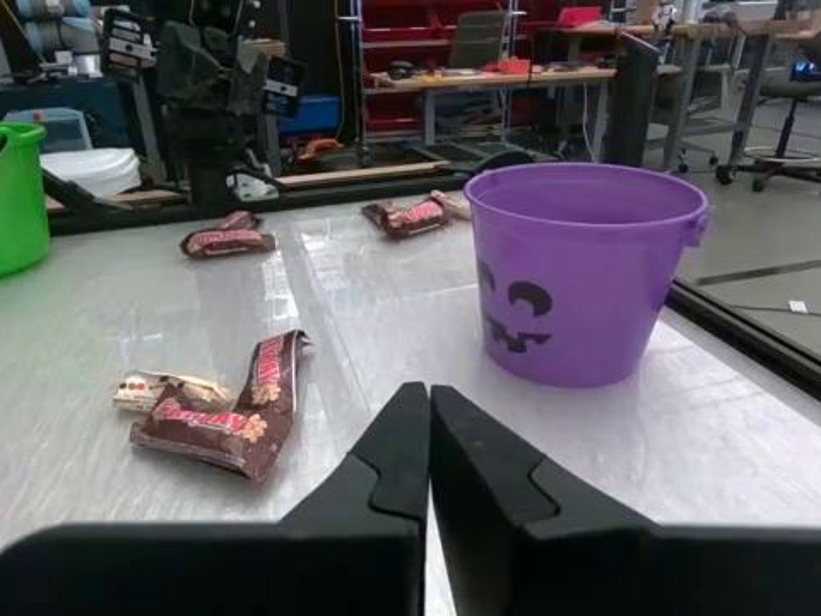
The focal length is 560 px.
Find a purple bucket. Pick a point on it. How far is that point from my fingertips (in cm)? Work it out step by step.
Where the fingertips would meet: pixel (433, 405), depth ≈ 10.9 cm
Purple bucket: pixel (587, 228), depth ≈ 29.5 cm
Forward = object depth − fingertip depth = 29.5 − 10.9 = 18.6 cm
Right of the fingertips ≈ 10.0 cm
Down from the fingertips ≈ -6.2 cm
Total distance = √(forward² + right² + down²) = √(18.6² + 10.0² + (-6.2)²) = 22.0 cm
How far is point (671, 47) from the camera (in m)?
3.13
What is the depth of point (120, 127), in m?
2.18
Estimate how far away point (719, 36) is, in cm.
305.7
